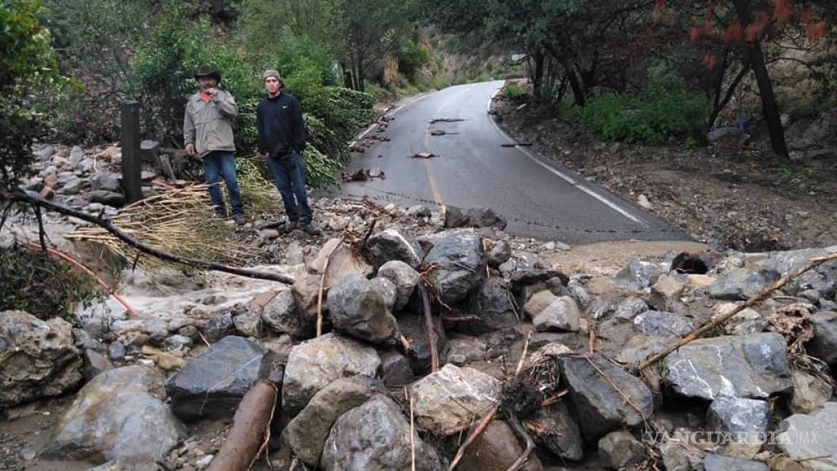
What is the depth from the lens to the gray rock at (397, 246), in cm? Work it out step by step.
Edges: (366, 244), (421, 250)
Actual size parallel to the image plane: about 39.3 cm
Apparent size = sqrt((421 - 366)^2 + (250 - 244)^2) = 55 px
Focal length: about 670 px
Distance from the camera = focal length * actual size / apparent size = 670 * 39.3 / 55 = 478.7 cm
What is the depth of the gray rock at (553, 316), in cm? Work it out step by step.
Edges: (532, 319), (580, 319)
Actual size parallel to the image plane: about 32.7 cm
Apparent size = 580 - 532 = 48 px
Distance from the camera = focal length * actual size / apparent size = 670 * 32.7 / 48 = 456.4 cm
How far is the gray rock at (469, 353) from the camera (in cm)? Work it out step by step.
Edges: (446, 352), (487, 352)
Actual size parallel to the image plane: about 27.2 cm
Apparent size = 487 - 446 = 41 px
Distance from the camera = focal length * actual size / apparent size = 670 * 27.2 / 41 = 444.5 cm
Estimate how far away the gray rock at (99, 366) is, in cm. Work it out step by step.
Edges: (86, 348), (86, 381)
Actual size parallel to the image plane: about 20.6 cm
Apparent size = 381 - 348 = 33 px
Distance from the camera = focal length * actual size / apparent size = 670 * 20.6 / 33 = 418.2 cm
